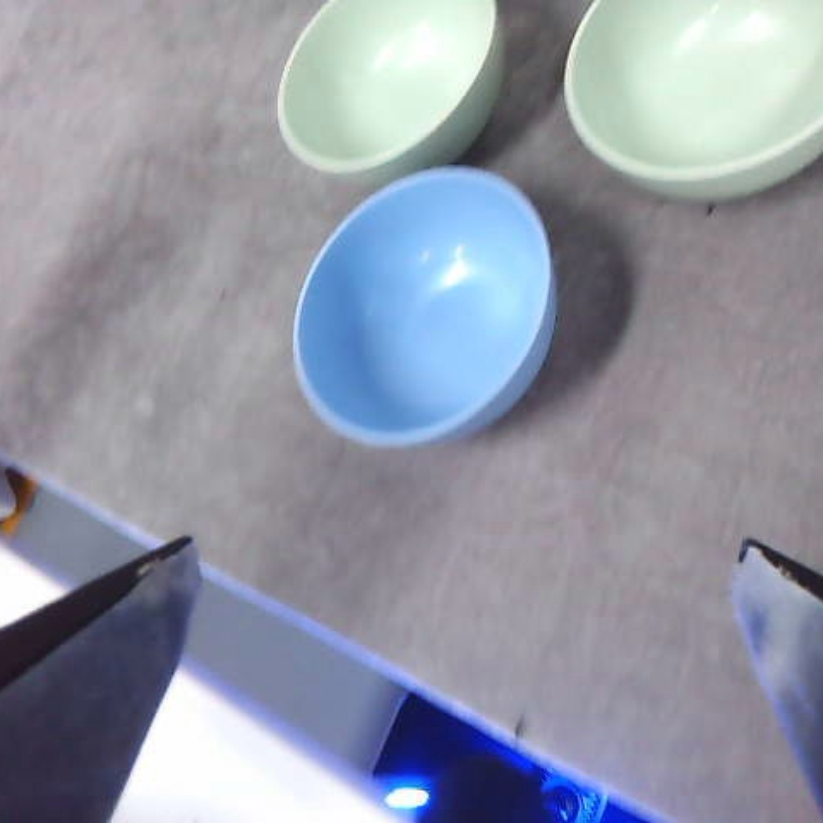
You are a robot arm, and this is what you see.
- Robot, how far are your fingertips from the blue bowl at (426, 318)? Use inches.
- 11.6 inches.
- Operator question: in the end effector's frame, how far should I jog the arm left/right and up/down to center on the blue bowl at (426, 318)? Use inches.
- 0.9 inches left, 1.3 inches down.
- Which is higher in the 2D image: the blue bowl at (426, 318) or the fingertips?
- The blue bowl at (426, 318).
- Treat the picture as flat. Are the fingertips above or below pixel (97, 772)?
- Above.
